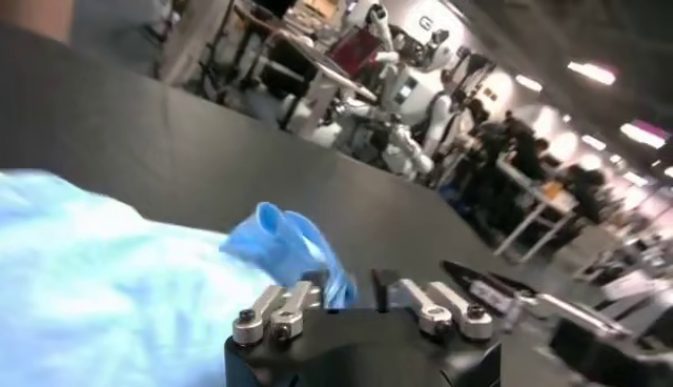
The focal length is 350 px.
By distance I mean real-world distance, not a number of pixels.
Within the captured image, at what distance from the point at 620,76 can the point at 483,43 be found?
2.32 m

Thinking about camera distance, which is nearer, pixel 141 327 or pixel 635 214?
pixel 141 327

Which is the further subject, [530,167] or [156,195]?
[530,167]

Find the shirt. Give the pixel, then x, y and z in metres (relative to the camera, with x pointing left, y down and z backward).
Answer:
(106, 294), at (0.143, 0.062, -0.213)

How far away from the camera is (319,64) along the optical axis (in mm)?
1605

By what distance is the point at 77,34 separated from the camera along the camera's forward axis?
94.02 inches

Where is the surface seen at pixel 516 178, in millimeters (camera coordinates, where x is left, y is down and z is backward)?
(-1653, -153, -3160)

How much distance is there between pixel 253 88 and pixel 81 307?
365.0 centimetres

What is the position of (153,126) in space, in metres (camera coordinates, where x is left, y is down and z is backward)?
(0.217, -0.080, -0.405)

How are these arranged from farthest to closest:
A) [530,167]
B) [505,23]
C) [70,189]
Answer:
[505,23]
[530,167]
[70,189]

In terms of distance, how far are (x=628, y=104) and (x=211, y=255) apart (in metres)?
6.67

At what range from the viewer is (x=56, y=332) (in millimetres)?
181

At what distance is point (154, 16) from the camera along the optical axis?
3.55 meters

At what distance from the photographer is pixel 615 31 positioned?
16.293 feet

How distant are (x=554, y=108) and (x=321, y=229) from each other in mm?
6670

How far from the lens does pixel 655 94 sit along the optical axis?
15.562ft

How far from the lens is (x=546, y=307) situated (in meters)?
0.27

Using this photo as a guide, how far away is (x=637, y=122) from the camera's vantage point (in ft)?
16.58
